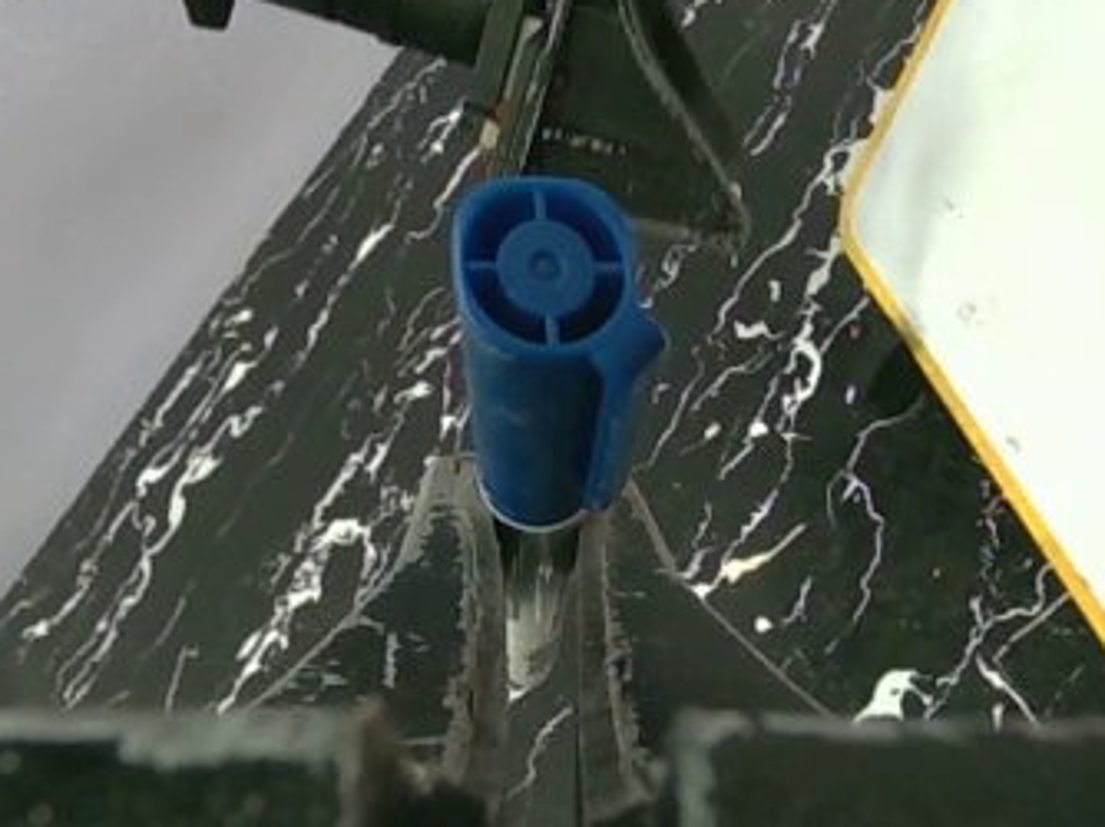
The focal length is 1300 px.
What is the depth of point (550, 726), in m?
0.483
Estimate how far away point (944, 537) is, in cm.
43.3
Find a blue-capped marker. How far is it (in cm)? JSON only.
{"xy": [564, 342], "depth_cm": 9.9}
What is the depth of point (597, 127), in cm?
40.9
